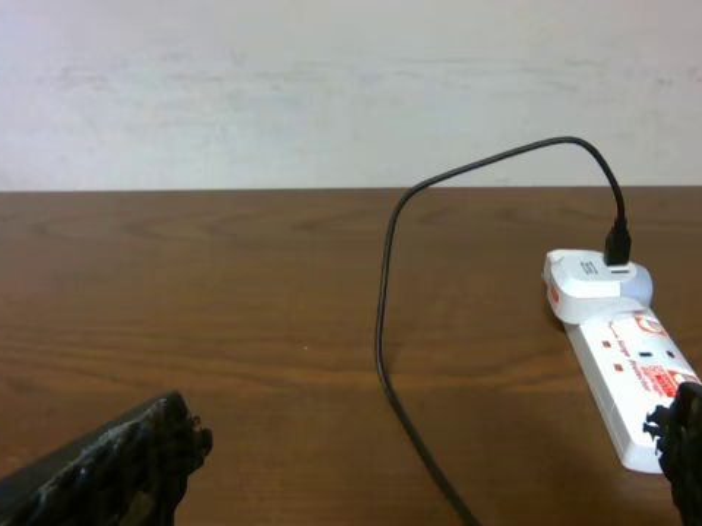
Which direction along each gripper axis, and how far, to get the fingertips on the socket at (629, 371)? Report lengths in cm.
12.9 to the right, then 11.4 down, then 16.8 forward
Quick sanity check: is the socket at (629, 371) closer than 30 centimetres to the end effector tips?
Yes.
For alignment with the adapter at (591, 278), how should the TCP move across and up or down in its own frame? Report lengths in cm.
11.9 to the right, then 7.9 down
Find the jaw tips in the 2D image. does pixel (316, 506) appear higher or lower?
Lower.
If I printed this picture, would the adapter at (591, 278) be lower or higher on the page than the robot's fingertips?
Higher.
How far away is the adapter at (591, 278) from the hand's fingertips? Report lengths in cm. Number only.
26.9
